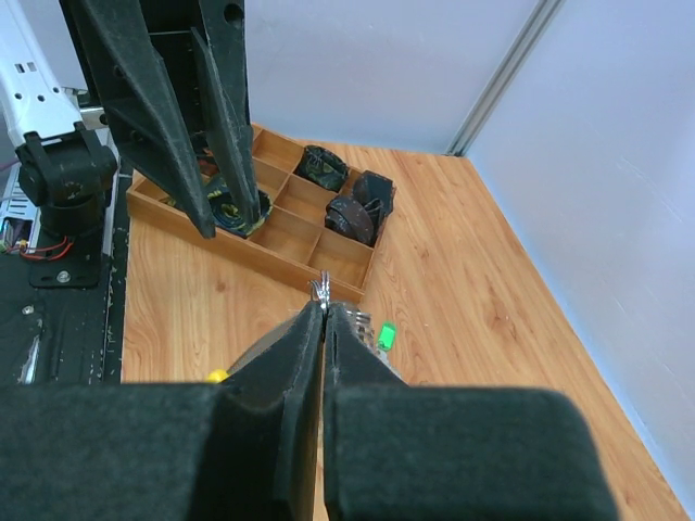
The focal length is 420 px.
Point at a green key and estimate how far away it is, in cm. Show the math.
Location: (387, 337)
Endpoints: (384, 350), (389, 322)
Span in pixels = √((389 − 384)² + (350 − 322)²) = 28 px
Real span ≈ 4.2 cm
Depth = focal length × real span / span in pixels = 420 × 4.2 / 28 = 63.0 cm
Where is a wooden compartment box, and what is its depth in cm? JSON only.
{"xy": [302, 243], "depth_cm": 65.4}
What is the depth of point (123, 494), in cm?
2.9
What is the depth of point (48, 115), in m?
0.429
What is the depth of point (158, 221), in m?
0.582
